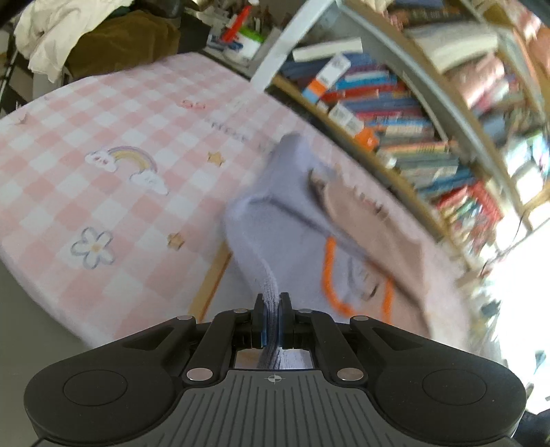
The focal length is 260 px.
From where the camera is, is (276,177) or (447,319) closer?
(276,177)

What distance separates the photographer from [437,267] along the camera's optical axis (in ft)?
1.934

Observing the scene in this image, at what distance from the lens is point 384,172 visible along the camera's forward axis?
0.625m

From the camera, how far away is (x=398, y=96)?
0.544m

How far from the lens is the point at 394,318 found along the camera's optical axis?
337 millimetres

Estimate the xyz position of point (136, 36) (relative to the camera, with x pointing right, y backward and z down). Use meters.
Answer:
(-0.243, -0.294, -0.349)

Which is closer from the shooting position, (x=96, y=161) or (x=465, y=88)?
(x=96, y=161)

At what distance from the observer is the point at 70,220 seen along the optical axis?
170 millimetres

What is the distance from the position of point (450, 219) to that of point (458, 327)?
43.8cm

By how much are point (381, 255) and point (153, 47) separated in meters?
0.542

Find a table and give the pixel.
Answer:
(52, 144)

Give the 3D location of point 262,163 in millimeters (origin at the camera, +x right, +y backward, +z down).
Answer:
(-21, -371, -109)

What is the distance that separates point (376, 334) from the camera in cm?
8.0

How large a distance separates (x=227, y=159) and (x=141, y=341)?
295 millimetres

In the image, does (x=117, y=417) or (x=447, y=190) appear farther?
(x=447, y=190)

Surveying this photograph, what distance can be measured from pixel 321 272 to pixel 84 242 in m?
0.256

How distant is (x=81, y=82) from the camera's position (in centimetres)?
24.6

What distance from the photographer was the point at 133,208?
215 mm

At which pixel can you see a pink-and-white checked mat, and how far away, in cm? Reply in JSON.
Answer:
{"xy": [103, 192], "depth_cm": 20.3}
